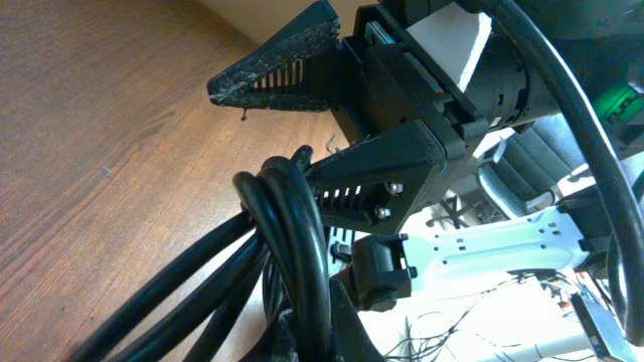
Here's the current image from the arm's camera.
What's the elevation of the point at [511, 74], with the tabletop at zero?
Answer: Measured up from the tabletop, the point at [511, 74] is at 394 mm.
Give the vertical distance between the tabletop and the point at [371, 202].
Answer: Measured up from the tabletop, the point at [371, 202] is at 324 mm.
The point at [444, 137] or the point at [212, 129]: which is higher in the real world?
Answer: The one that's higher is the point at [444, 137].
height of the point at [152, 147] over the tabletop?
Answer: The point at [152, 147] is 0 mm above the tabletop.
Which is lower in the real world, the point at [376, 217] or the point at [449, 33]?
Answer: The one that's lower is the point at [376, 217].
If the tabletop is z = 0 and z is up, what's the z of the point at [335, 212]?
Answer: Measured up from the tabletop, the point at [335, 212] is at 311 mm.
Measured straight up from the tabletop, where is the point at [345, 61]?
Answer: Measured up from the tabletop, the point at [345, 61] is at 338 mm.
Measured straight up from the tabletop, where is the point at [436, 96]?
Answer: The point at [436, 96] is 373 mm above the tabletop.
